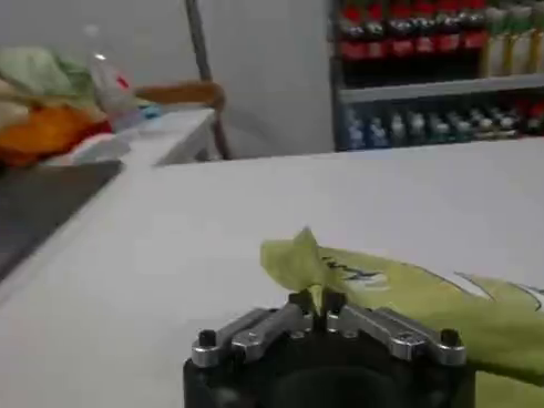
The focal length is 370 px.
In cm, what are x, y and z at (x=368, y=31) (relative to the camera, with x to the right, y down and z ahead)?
(30.6, -54.6, 114.4)

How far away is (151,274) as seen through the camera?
368mm

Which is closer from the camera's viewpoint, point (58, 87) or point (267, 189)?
point (267, 189)

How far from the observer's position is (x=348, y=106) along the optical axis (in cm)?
146.4

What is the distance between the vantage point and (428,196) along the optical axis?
421 millimetres

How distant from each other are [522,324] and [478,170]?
279 millimetres

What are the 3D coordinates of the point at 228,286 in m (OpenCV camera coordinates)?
(-0.039, 0.075, 0.333)

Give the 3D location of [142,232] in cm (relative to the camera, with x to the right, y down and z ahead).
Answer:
(-15.4, 3.4, 44.6)

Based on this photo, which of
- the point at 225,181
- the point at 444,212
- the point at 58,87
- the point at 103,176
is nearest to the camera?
the point at 444,212

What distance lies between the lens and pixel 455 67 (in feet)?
3.82

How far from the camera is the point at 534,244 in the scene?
0.32m

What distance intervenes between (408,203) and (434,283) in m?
0.14

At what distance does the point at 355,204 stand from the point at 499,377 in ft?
0.81

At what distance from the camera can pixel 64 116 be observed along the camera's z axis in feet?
2.60

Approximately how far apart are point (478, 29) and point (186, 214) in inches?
43.84

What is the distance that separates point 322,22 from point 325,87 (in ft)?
0.92

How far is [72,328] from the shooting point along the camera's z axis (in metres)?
0.32

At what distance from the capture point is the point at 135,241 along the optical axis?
430mm

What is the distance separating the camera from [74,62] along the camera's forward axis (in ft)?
2.68

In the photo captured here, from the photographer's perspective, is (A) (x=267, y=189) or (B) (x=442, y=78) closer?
(A) (x=267, y=189)

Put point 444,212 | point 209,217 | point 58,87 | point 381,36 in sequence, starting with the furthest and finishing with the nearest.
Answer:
point 381,36 > point 58,87 > point 209,217 > point 444,212

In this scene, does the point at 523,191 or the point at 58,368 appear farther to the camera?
the point at 523,191

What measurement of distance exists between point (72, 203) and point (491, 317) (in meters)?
0.53
